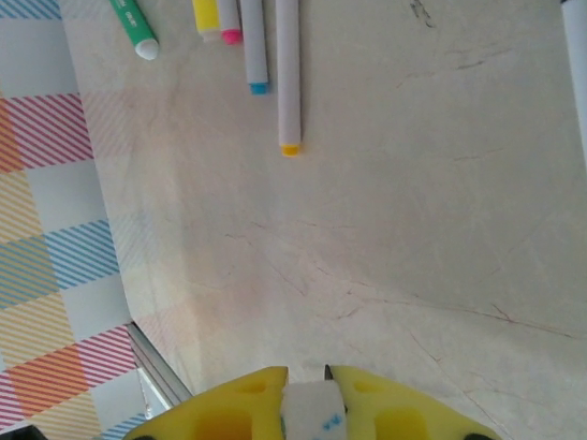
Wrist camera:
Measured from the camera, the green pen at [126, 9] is 0.296 m away.
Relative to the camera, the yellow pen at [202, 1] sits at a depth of 0.207 m.
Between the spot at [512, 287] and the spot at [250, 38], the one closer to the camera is the spot at [512, 287].
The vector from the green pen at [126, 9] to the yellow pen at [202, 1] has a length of 0.121 m.
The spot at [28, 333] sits 0.574 m from the camera.
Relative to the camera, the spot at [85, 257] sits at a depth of 0.599 m.
